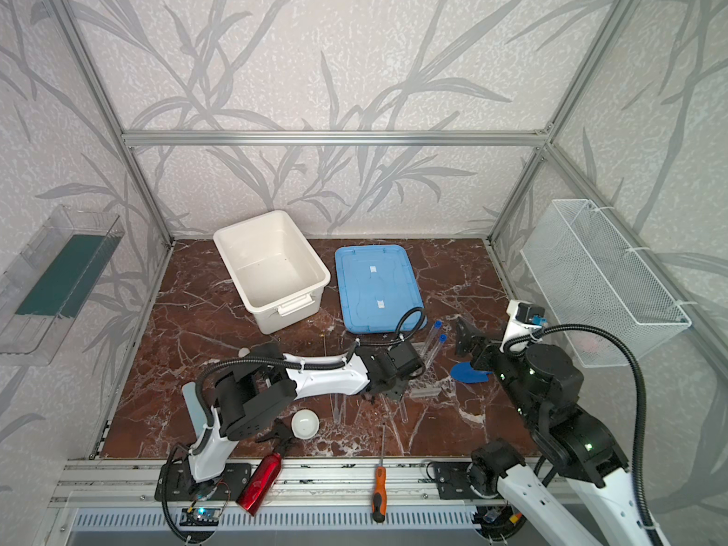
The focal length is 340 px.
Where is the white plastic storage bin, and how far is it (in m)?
(282, 279), 1.118 m
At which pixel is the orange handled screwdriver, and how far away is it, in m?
(379, 498), 0.713 m
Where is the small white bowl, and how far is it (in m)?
(304, 422), 0.825 m
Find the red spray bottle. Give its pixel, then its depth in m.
(257, 488), 0.708 m
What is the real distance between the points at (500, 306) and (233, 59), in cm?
101.9
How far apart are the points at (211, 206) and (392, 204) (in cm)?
62.2
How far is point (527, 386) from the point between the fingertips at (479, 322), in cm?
20.0
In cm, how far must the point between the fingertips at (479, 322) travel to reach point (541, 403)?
21.9
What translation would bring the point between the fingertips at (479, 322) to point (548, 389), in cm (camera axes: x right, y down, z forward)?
-0.5, 6.0, -21.2
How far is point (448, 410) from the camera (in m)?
0.857
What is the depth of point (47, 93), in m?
0.729
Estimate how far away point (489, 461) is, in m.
0.657
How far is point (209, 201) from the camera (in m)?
1.162
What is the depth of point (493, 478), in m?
0.649
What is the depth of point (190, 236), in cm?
126.3
